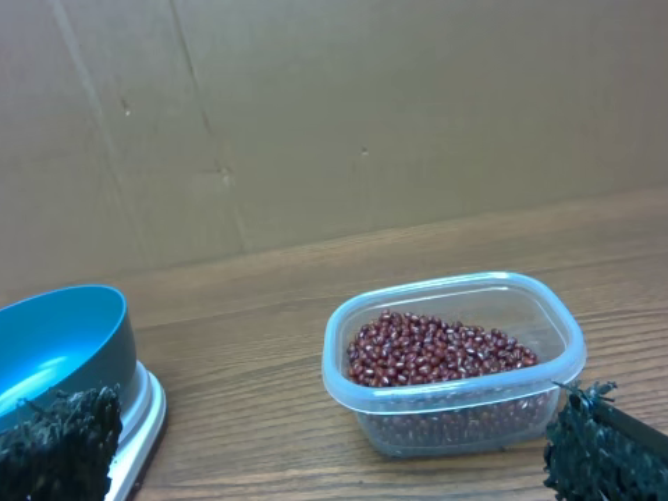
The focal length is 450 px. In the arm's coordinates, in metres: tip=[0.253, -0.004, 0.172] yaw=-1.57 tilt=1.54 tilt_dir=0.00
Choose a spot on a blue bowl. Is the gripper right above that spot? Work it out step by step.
Blue bowl: pixel (50, 345)
Going straight down, the gripper lands: below the picture
Offset right in the picture ≈ -0.285 m
Offset up in the picture ≈ 0.242 m
Picture right, in the arm's axes = (cos(yaw), sin(yaw)) = (cos(-1.57), sin(-1.57)) = (0.001, -1.000)
Picture up, in the arm's axes = (-sin(yaw), cos(yaw)) = (1.000, 0.001)
Move = offset right * picture right + offset up * picture up = -0.285 * (0.001, -1.000) + 0.242 * (1.000, 0.001) = (0.242, 0.285) m
Target = tip + move = (0.253, -0.004) + (0.242, 0.285) = (0.495, 0.281) m
Length of the move = sqrt(0.242^2 + 0.285^2) = 0.374 m
Lined up (within 0.02 m)? 0.374 >= 0.02, so no
